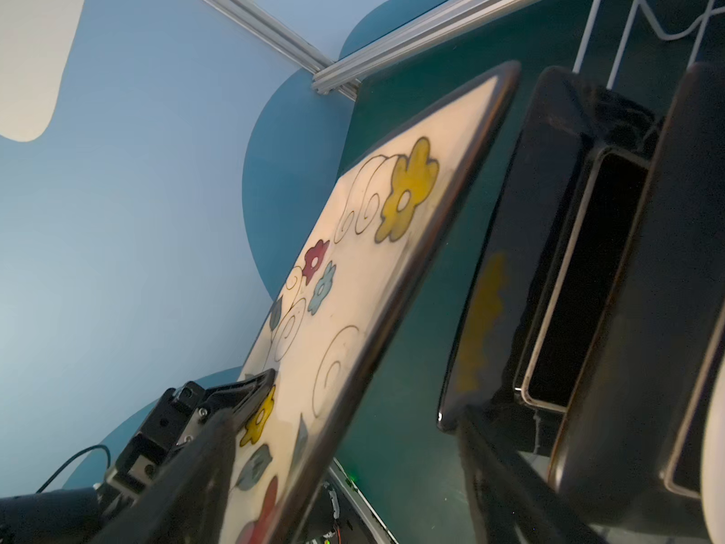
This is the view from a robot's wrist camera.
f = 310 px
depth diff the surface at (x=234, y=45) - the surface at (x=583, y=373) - 42.0 cm
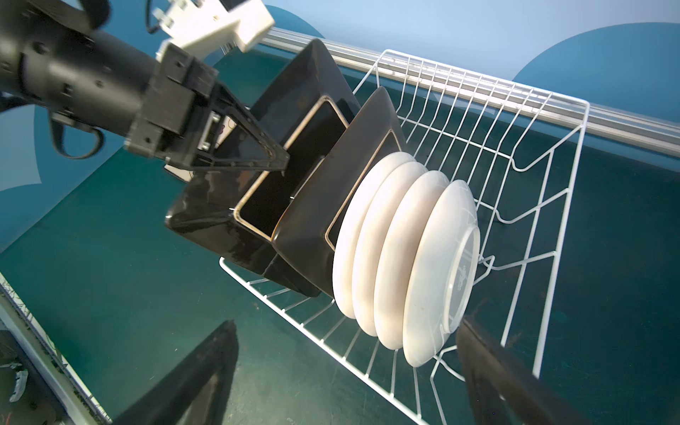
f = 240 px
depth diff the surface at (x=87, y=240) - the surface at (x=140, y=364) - 10.6 cm
